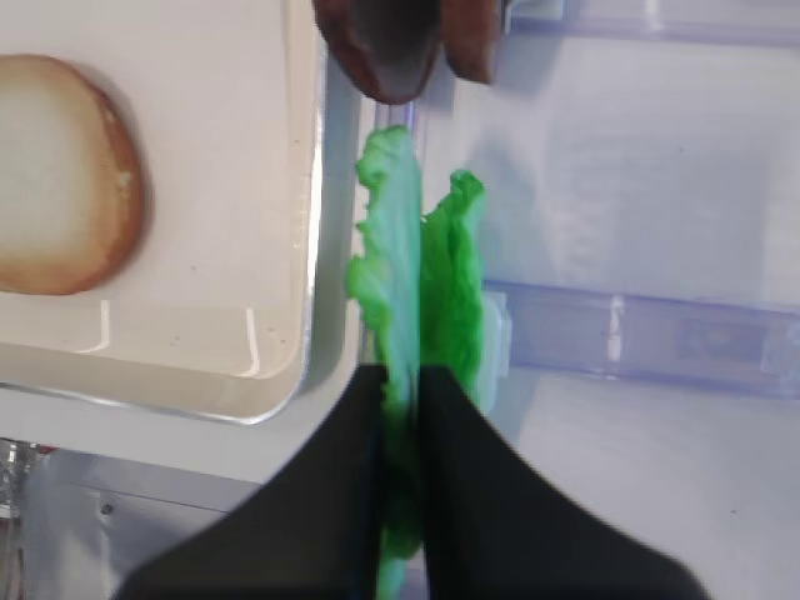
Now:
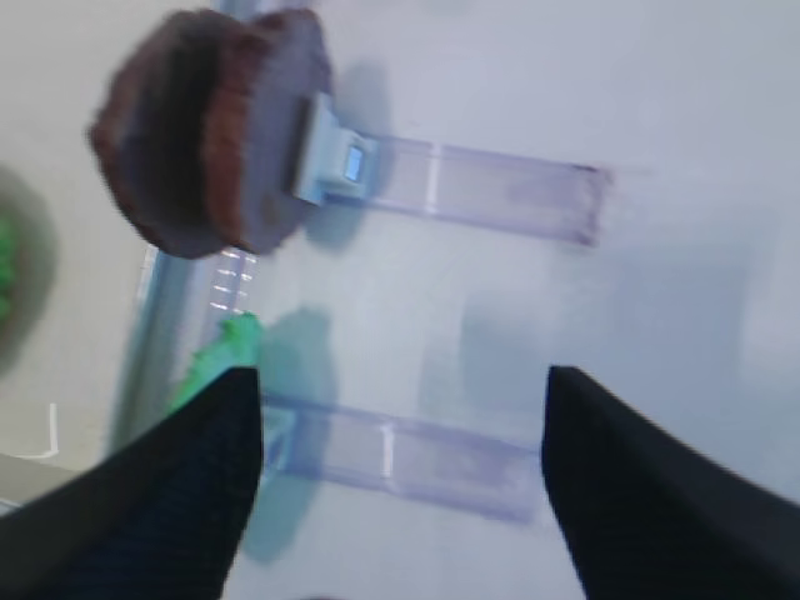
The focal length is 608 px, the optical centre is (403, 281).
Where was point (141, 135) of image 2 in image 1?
out of view
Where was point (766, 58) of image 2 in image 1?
out of view
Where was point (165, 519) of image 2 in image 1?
on the gripper
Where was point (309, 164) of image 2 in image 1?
out of view
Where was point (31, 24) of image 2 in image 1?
out of view
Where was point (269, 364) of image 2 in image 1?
hidden
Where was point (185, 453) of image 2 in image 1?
on the gripper
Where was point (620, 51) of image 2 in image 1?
out of view
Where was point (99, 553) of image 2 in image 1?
on the gripper
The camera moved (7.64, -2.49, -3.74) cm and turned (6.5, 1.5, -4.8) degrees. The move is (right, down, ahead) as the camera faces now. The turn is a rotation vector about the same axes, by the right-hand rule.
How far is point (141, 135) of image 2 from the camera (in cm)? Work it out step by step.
Same point in image 1: out of view, so can't triangulate
Estimated depth ~ 19.3 cm
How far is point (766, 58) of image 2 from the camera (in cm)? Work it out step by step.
Same point in image 1: out of view, so can't triangulate
Estimated depth ~ 25.3 cm
